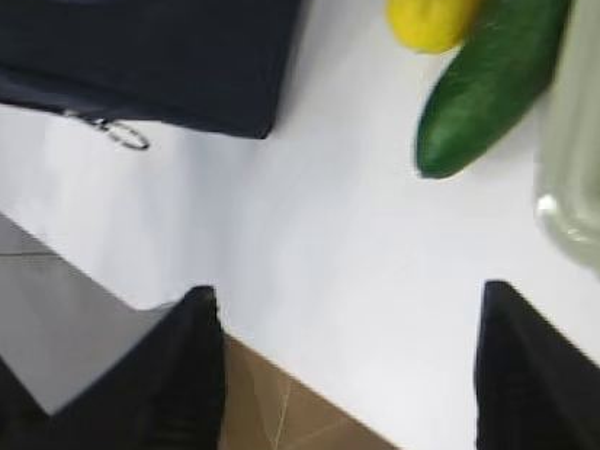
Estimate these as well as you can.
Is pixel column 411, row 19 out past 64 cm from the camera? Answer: no
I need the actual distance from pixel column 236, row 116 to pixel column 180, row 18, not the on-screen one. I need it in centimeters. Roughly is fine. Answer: 7 cm
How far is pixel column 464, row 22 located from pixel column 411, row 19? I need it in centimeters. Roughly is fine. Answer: 2 cm
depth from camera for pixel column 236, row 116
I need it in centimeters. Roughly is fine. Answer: 39 cm
